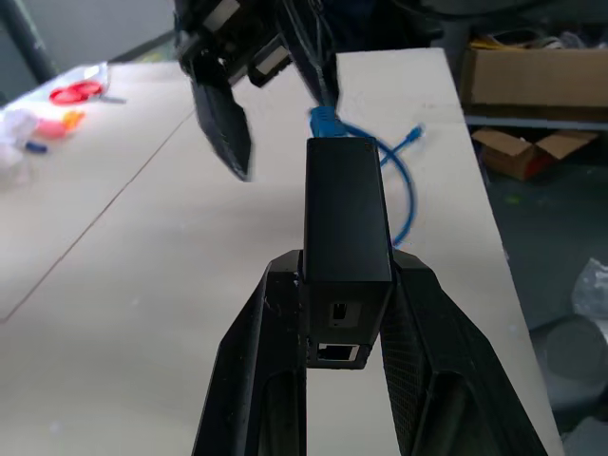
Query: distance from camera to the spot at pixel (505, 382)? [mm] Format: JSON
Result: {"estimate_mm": 60}
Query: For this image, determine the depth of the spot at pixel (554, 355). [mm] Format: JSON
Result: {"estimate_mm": 318}
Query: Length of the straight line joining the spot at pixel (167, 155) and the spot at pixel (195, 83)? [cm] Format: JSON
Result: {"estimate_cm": 29.2}
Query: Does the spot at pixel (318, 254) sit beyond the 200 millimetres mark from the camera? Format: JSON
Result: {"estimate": false}
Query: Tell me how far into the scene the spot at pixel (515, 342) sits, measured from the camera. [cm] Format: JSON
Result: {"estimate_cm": 22.6}
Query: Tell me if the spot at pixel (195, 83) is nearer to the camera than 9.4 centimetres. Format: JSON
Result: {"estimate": false}
